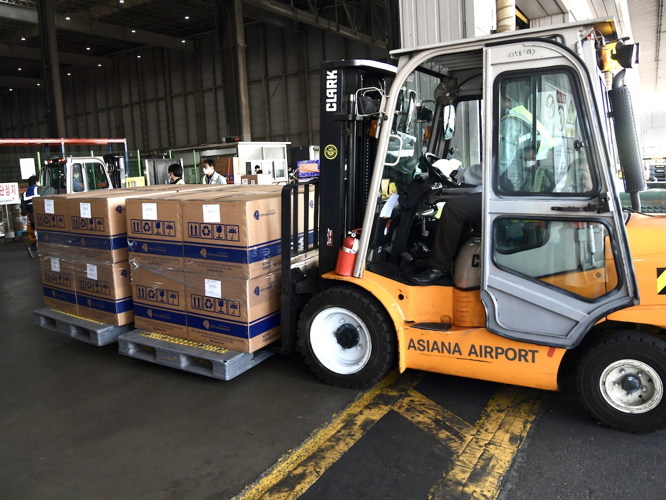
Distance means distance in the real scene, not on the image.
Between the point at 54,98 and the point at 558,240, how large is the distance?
840 inches

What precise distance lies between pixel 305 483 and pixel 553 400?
1.85m

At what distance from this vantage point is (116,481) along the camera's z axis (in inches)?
112

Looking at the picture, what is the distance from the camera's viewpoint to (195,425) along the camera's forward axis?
11.3 ft

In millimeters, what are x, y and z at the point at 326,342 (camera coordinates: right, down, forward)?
(-51, 693, 3947)

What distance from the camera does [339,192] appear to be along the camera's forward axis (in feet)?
12.6

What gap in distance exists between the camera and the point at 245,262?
386 centimetres

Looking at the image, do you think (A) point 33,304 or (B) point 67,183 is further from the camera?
(B) point 67,183

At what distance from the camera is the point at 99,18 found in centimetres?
2334

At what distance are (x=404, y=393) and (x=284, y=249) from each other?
4.57 ft

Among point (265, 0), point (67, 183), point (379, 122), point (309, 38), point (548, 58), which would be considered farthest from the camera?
point (309, 38)

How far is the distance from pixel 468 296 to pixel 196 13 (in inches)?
993

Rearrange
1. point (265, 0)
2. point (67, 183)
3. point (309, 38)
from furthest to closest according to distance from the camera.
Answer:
point (309, 38), point (265, 0), point (67, 183)

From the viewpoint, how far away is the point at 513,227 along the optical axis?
10.4ft

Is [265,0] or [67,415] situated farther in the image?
[265,0]

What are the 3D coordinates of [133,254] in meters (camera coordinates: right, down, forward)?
(-1.71, 0.04, 4.51)

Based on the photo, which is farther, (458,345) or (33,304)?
(33,304)

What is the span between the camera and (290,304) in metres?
4.05

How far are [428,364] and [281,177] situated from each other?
14945 millimetres

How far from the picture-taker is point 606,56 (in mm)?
2967

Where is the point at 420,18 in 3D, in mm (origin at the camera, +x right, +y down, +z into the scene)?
(1107, -2940, 6701)

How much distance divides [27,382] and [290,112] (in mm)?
23190

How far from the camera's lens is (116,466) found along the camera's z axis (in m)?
2.99
